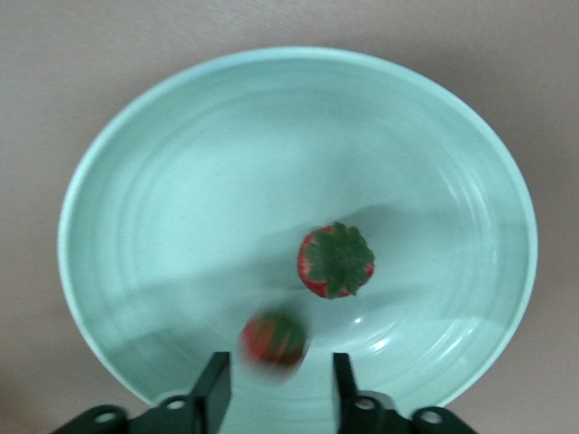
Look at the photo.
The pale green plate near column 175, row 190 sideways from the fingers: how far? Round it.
4 cm to the left
